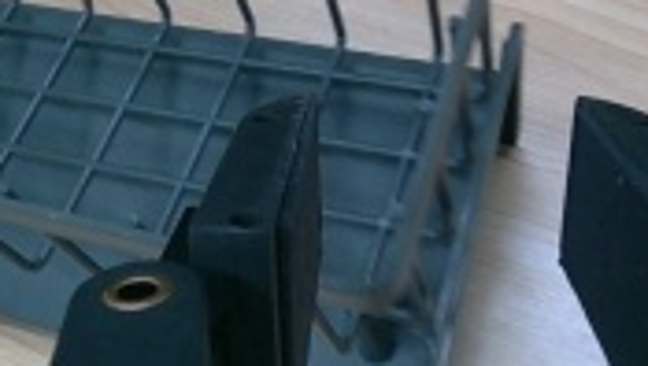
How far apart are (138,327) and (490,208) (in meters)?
0.176

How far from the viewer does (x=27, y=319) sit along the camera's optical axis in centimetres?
24.5

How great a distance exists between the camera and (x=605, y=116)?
0.309ft

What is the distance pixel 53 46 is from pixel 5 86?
0.067 feet

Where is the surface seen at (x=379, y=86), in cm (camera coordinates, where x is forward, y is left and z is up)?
(24.0, -1.7, 2.9)

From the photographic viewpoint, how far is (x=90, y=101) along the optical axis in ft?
0.856

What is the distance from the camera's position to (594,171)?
0.307 ft

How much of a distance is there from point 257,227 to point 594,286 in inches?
1.69

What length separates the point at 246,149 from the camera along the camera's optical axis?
0.301 ft

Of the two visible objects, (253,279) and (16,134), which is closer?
(253,279)

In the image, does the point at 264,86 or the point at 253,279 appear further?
the point at 264,86

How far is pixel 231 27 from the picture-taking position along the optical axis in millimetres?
288

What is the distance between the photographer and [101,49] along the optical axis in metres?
0.270

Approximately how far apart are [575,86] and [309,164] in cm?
17.3

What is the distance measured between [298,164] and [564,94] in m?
0.176

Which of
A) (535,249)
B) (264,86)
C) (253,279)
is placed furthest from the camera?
(264,86)

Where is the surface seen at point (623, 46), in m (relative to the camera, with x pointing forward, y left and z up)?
(0.248, -0.096, 0.044)

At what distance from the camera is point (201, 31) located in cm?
26.5

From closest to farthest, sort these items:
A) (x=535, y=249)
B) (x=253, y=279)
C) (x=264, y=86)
(x=253, y=279), (x=535, y=249), (x=264, y=86)

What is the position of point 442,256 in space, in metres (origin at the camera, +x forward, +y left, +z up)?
(0.198, -0.029, -0.018)

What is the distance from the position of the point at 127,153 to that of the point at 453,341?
4.47 inches

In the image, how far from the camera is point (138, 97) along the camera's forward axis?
260mm

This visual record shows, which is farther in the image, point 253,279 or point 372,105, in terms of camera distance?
point 372,105
